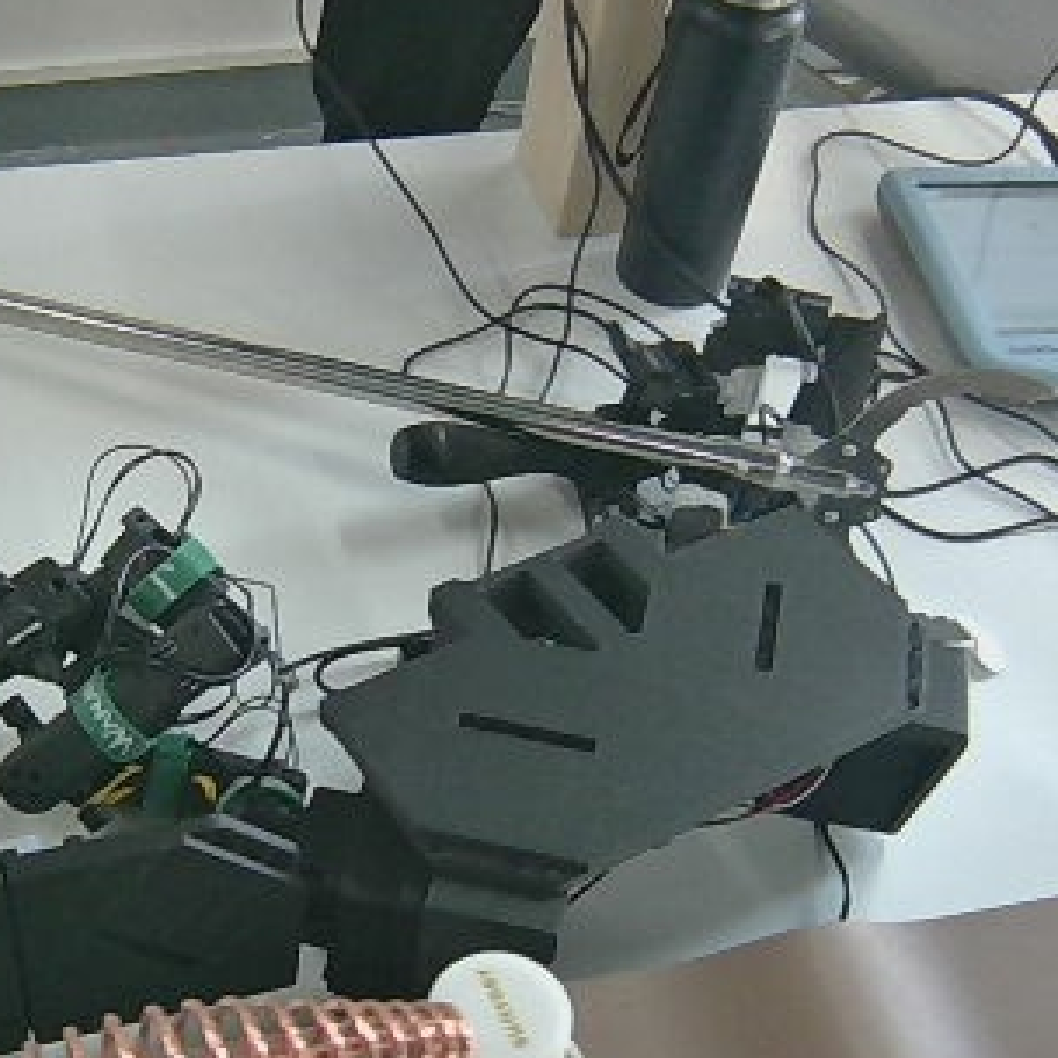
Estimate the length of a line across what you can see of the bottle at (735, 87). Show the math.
Physical size ≈ 7.1 cm
Endpoints: (659, 71), (781, 97)
Size in the image = √((781 - 659)² + (97 - 71)²) = 125 px
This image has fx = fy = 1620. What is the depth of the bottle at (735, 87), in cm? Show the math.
Depth = focal length · physical size / size in the image = 1620 · 7.1 / 125 = 92.0 cm
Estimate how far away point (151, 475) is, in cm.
88.6
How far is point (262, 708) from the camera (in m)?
0.765
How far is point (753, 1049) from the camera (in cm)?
57.0
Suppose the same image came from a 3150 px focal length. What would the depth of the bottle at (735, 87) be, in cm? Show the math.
Depth = focal length · physical size / size in the image = 3150 · 7.1 / 125 = 178.9 cm
